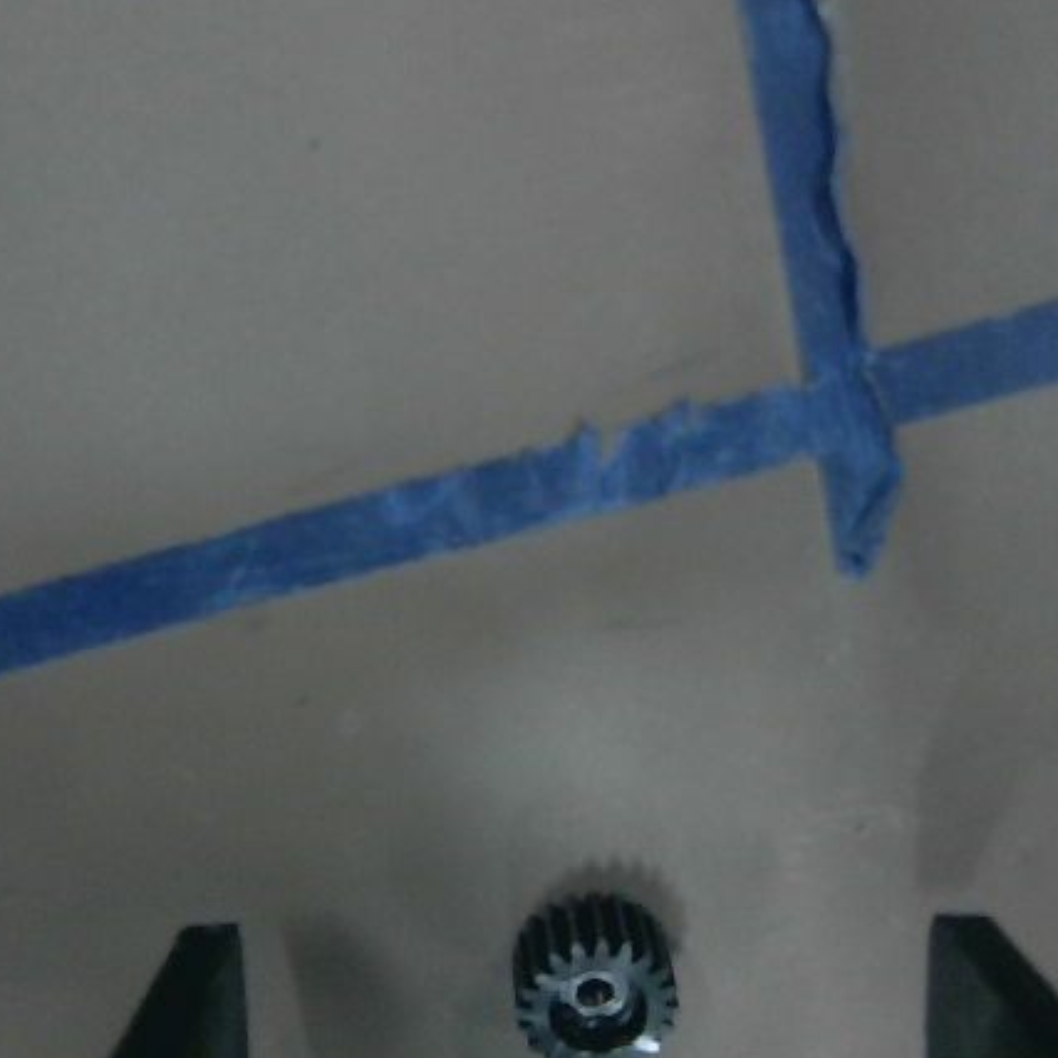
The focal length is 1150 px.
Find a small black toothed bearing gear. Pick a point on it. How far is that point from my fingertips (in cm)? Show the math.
Where the fingertips would meet: at (578, 945), depth ≈ 16.0 cm
Small black toothed bearing gear: at (595, 982), depth ≈ 15.7 cm
Forward = object depth − fingertip depth = 15.7 − 16.0 = -0.3 cm
Right of the fingertips ≈ 0.2 cm
Down from the fingertips ≈ 0.4 cm
Straight-line distance = √(forward² + right² + down²) = √((-0.3)² + 0.2² + 0.4²) = 0.5 cm
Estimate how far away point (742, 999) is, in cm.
16.2
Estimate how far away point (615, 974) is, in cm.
15.5
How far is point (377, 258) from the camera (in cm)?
12.7
